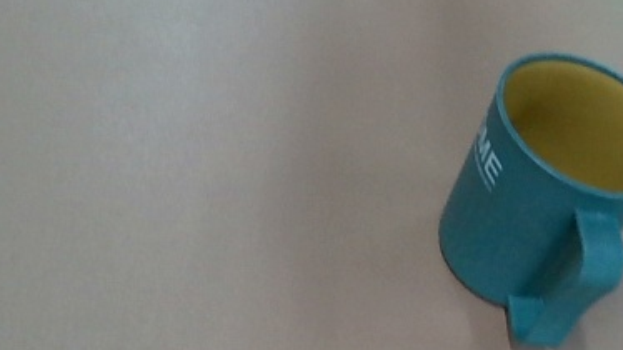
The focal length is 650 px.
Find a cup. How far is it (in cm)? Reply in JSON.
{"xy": [575, 147], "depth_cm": 30.4}
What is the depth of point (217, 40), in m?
0.37
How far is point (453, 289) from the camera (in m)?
0.30
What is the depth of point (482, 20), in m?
0.45
